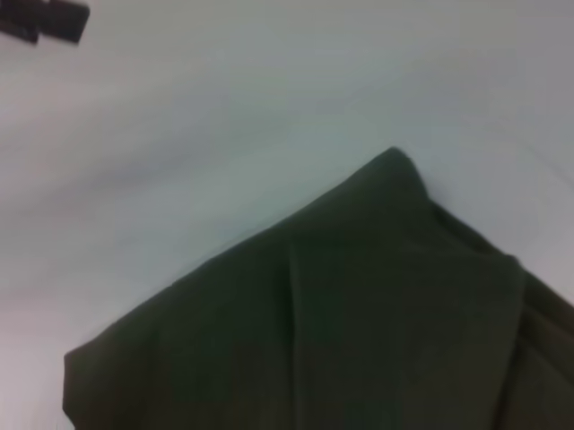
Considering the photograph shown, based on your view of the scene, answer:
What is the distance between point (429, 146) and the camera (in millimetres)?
402

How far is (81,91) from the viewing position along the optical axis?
1.447ft

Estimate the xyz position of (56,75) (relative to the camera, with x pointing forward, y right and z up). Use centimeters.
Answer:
(45.5, -19.6, 11.7)

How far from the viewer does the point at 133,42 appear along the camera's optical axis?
0.48m

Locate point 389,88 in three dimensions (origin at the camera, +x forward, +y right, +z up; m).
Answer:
(0.442, 0.079, 0.105)

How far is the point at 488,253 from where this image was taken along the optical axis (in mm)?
337

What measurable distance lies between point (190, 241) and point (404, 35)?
0.28m

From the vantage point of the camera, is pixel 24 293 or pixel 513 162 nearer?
pixel 24 293

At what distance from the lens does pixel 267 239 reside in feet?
1.07

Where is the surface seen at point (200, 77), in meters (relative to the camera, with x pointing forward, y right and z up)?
(0.447, -0.075, 0.115)

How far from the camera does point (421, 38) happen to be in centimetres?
48.3

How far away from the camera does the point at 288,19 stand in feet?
1.65

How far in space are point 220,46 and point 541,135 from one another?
272 mm

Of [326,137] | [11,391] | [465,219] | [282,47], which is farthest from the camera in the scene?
[282,47]

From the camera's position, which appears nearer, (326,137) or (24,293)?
(24,293)

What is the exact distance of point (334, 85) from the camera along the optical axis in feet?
1.46

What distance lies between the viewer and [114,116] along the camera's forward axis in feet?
1.38

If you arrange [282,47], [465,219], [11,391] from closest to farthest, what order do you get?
[11,391], [465,219], [282,47]

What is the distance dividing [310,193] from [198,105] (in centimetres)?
12.2

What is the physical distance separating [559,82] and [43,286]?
0.41 m

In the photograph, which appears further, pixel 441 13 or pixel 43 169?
pixel 441 13

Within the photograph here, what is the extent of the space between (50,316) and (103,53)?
0.25 metres

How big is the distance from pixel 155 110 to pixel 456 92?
238 mm
